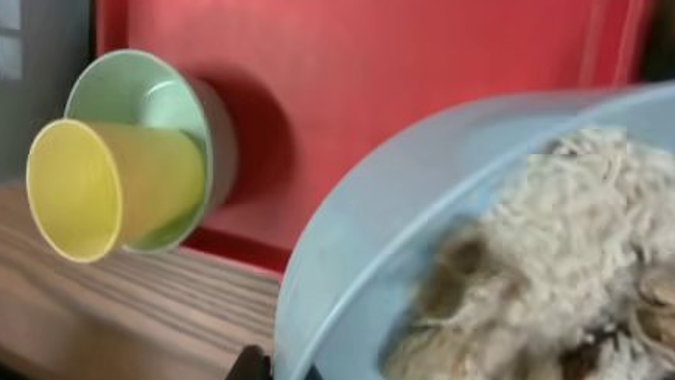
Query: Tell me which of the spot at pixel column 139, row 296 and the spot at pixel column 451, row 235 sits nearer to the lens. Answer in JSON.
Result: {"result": "spot at pixel column 451, row 235"}
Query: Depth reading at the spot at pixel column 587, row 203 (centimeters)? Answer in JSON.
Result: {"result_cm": 11.7}
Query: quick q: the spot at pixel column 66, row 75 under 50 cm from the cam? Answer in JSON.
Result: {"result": true}
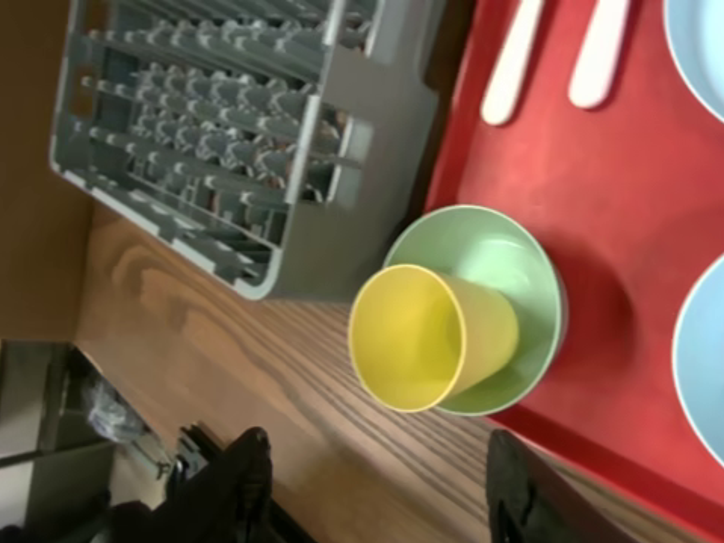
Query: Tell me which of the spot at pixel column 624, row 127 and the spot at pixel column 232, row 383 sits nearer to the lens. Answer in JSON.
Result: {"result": "spot at pixel column 624, row 127"}
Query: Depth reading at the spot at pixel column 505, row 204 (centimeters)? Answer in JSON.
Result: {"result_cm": 30.9}
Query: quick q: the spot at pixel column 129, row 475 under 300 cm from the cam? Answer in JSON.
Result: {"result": true}
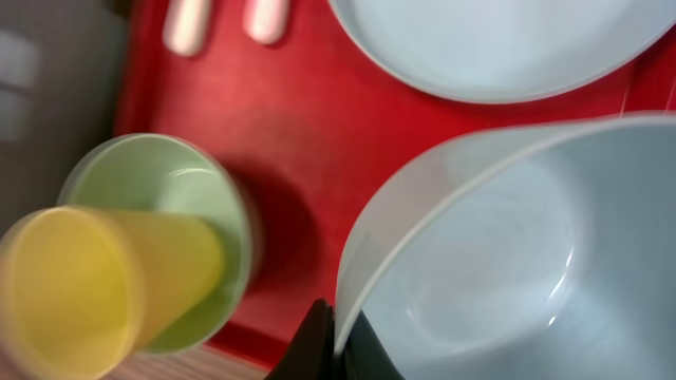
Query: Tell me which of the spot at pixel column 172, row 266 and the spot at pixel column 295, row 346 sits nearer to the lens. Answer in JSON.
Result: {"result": "spot at pixel column 295, row 346"}
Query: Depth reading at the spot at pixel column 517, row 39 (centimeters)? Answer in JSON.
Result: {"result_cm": 18.1}
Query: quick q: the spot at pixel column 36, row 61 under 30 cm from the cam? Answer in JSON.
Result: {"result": true}
